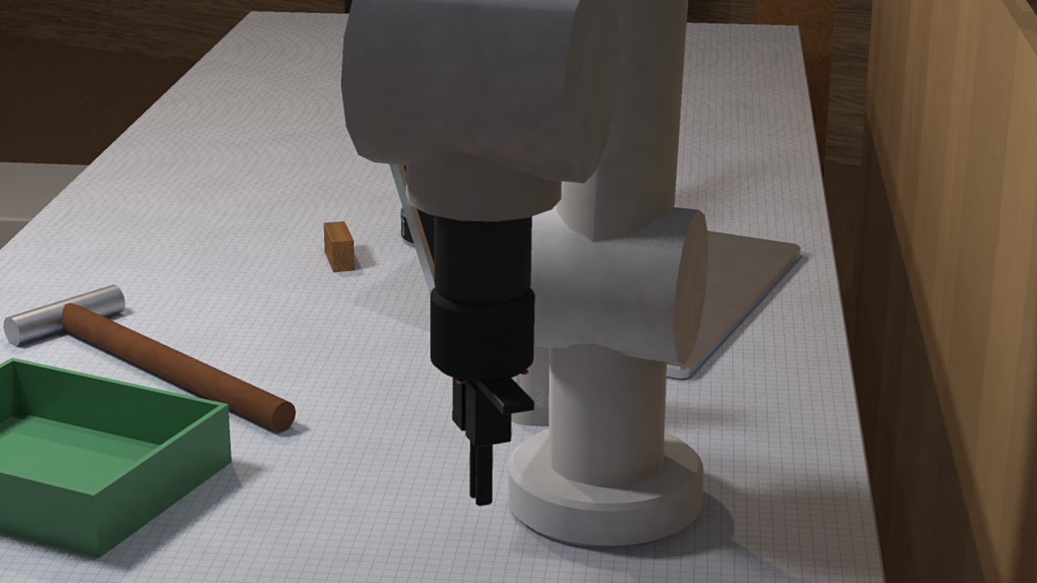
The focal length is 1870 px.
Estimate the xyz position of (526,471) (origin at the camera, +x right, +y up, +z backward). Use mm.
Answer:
(6, -130, -1347)

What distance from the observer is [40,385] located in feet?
4.896

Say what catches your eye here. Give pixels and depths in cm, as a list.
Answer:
- tray (95,448): 145.3 cm

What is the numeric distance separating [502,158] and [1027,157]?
594 mm

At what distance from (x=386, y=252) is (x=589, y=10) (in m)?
0.950

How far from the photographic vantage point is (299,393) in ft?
5.104

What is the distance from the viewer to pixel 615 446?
1315 millimetres

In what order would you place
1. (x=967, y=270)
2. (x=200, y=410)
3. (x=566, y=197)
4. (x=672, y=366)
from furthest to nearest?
(x=967, y=270)
(x=672, y=366)
(x=200, y=410)
(x=566, y=197)

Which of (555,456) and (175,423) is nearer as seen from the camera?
(555,456)

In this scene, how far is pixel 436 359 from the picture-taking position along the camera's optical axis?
1.026 meters

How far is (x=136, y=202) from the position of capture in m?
2.018

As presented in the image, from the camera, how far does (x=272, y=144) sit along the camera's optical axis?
87.28 inches

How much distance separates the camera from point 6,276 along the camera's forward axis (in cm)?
180.8

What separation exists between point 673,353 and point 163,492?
387 millimetres

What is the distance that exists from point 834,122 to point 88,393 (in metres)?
2.971

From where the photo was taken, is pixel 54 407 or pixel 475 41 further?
pixel 54 407

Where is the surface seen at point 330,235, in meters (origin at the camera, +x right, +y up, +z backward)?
(-0.183, 0.055, -1.828)

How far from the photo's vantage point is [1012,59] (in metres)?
1.489
